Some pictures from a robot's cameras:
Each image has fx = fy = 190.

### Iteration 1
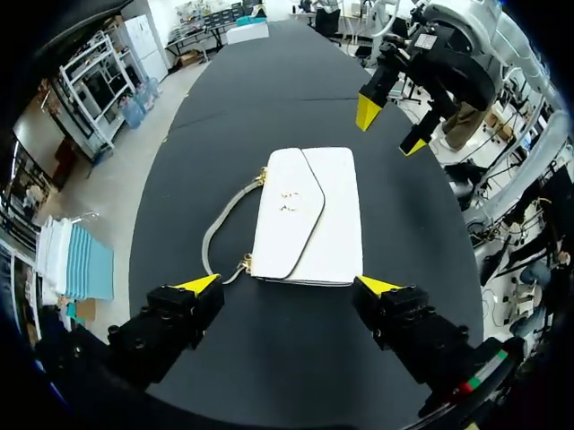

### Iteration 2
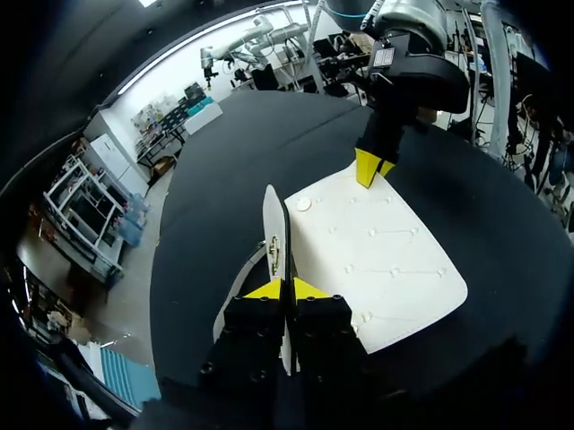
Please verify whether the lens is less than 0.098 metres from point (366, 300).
Nope
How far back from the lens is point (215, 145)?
0.720 metres
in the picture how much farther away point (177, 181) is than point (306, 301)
0.572 metres
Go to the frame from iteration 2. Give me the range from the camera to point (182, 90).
3.753 metres
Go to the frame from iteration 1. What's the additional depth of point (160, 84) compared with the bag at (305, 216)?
2.607 metres
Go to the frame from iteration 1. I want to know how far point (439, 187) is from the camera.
0.304 metres
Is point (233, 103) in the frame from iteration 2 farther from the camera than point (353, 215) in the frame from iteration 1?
Yep
